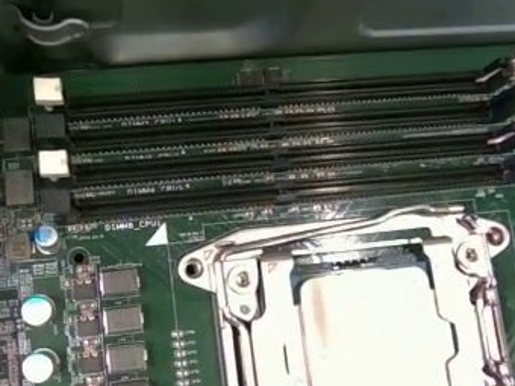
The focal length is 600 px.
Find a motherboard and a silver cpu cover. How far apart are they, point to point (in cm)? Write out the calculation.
Motherboard: at (81, 268), depth ~ 17.0 cm
Silver cpu cover: at (370, 377), depth ~ 16.5 cm
Difference across the image ~ 8.6 cm
Depth difference = 17.0 - 16.5 = 0.5 cm
Total distance = sqrt(difference across the image**2 + depth difference**2) = sqrt(8.6**2 + 0.5**2) = 8.6 cm
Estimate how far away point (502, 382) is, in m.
0.171
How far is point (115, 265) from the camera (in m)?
0.171
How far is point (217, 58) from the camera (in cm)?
18.6
